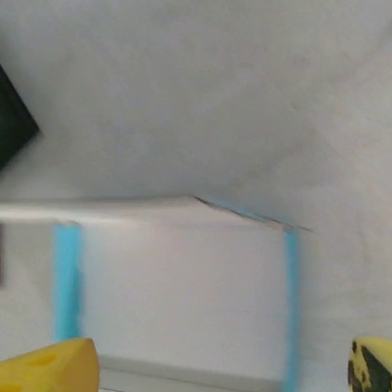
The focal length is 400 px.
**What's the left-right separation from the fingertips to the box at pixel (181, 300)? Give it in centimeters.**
3.1 centimeters to the left

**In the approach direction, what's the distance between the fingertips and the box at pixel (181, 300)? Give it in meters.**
0.194 meters

